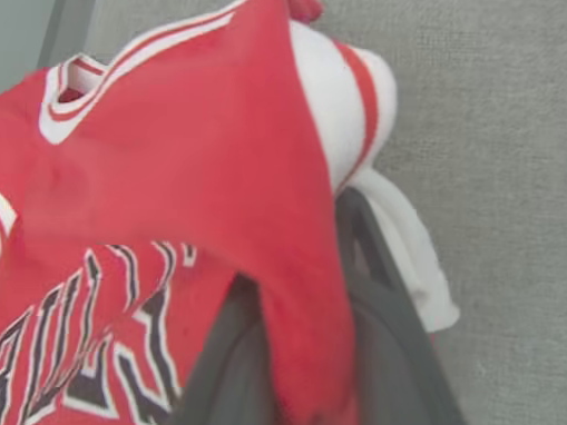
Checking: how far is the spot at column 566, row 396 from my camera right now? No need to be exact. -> about 211 mm
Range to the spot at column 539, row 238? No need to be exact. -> about 219 mm
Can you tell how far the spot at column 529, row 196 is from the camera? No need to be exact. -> about 222 mm
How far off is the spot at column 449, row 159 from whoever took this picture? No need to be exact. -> about 232 mm
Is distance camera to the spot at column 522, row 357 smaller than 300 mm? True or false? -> true
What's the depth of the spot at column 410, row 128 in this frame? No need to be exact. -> about 237 mm
